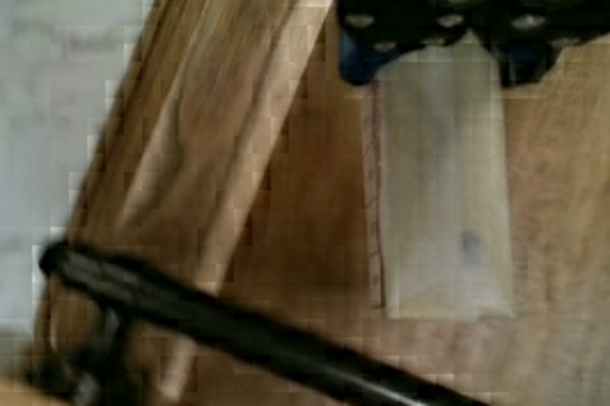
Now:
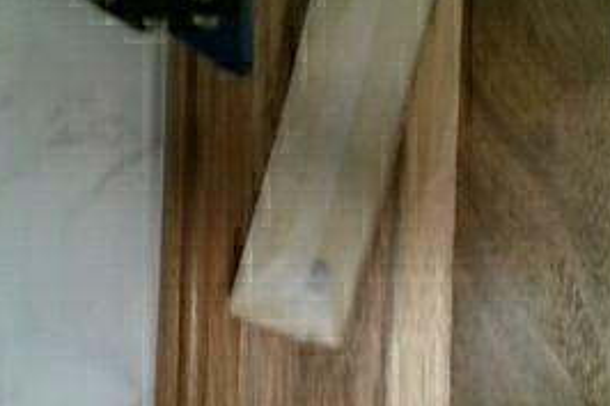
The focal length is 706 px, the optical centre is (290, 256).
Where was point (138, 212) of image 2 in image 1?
out of view
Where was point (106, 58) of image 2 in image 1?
out of view
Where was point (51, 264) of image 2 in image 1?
out of view
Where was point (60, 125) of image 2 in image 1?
out of view
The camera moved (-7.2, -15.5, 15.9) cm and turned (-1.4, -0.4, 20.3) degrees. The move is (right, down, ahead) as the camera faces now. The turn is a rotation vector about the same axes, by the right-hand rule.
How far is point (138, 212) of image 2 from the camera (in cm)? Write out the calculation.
In image 1: out of view, so can't triangulate
Estimated depth: about 24.0 cm
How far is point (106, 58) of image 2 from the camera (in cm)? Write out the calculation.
In image 1: out of view, so can't triangulate
Estimated depth: about 24.2 cm
